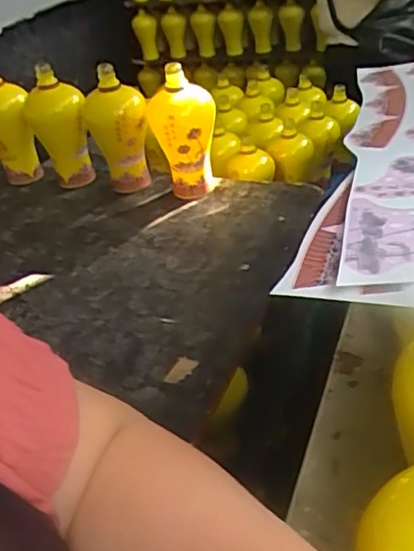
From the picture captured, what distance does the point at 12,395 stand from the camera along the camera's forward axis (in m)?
0.271

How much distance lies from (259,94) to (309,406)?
91.4 cm

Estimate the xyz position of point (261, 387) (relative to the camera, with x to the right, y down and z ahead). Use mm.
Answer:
(98, 203, 1050)

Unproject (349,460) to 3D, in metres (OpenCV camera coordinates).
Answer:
(0.120, 0.156, 0.484)

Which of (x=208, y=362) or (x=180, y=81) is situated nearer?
(x=208, y=362)

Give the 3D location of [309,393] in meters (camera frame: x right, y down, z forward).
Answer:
(0.177, 0.204, 0.999)

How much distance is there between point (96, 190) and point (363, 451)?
2.728 feet

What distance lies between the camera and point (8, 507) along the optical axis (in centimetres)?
25.6

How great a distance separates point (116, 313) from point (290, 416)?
0.400 meters

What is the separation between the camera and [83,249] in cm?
95.7

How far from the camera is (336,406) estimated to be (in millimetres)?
544

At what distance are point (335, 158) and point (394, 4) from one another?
0.366 m

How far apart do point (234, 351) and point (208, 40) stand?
1655 mm

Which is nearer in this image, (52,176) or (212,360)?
(212,360)

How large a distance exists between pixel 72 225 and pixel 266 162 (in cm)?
48.7

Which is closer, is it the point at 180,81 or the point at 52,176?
the point at 180,81

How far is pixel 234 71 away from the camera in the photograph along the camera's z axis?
214.8 centimetres

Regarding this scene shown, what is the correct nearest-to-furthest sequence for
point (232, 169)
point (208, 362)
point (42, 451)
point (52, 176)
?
point (42, 451) < point (208, 362) < point (52, 176) < point (232, 169)

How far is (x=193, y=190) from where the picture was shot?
3.384 feet

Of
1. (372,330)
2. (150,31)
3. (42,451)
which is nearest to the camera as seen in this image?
(42,451)

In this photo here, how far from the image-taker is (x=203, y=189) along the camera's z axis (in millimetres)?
1034

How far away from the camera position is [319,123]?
1429 millimetres

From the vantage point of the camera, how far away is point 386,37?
1.553 meters
